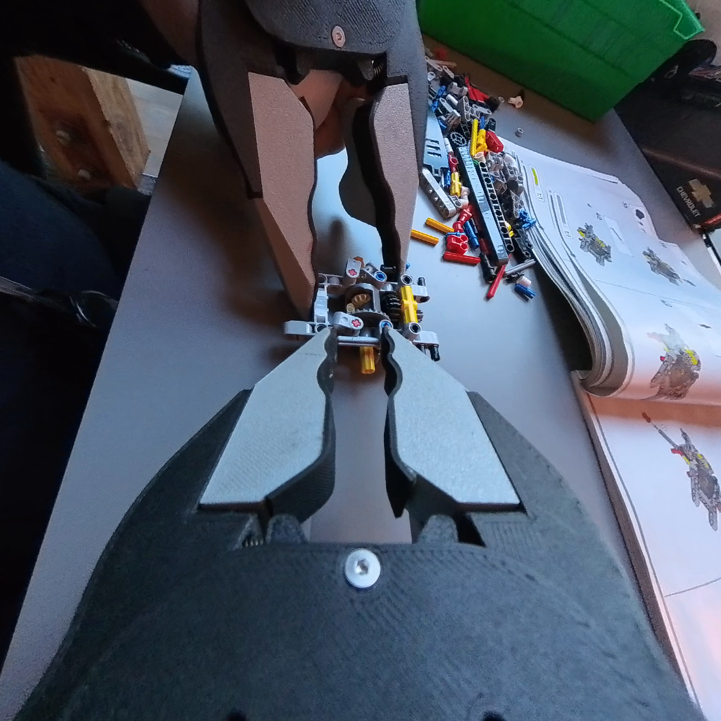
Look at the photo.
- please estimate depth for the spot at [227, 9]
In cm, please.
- 10.2 cm
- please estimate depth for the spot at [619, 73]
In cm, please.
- 34.7 cm
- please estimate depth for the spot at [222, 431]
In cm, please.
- 8.0 cm
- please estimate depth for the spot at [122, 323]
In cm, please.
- 14.3 cm
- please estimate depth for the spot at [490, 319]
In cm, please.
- 21.9 cm
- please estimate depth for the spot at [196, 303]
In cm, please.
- 15.7 cm
